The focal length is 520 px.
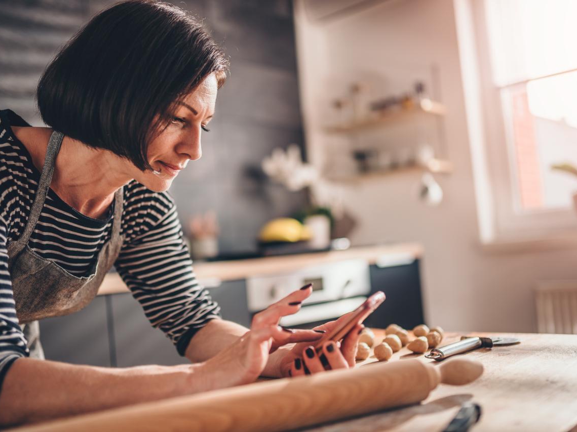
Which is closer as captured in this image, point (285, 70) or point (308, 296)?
point (308, 296)

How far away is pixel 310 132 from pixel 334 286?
128 centimetres

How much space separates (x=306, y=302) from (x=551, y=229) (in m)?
1.42

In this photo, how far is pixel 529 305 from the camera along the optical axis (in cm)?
274

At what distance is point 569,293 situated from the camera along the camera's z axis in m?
2.56

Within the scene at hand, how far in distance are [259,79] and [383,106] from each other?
0.77 m

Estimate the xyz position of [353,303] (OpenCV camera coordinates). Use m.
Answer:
(0.32, 0.43, 2.58)

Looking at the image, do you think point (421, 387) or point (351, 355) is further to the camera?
point (351, 355)

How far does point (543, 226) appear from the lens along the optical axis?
2819mm

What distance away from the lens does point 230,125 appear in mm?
2957

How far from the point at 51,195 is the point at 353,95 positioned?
2732 millimetres

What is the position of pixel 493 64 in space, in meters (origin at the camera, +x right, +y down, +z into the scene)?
(1.18, -0.87, 3.01)

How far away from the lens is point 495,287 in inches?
112

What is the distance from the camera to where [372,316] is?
261 cm

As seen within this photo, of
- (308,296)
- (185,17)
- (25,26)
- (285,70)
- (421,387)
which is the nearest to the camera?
(421,387)

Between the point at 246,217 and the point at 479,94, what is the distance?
1.54m

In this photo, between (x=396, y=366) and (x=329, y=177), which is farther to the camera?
(x=329, y=177)

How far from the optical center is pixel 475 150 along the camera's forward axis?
295 centimetres

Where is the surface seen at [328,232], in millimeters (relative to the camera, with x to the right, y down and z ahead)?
(238, 98, 3109)

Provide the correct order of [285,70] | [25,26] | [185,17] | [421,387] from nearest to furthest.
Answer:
[421,387] → [185,17] → [25,26] → [285,70]

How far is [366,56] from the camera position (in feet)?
11.1

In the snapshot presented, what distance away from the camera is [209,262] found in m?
2.16

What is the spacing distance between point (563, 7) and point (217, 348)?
2749 mm
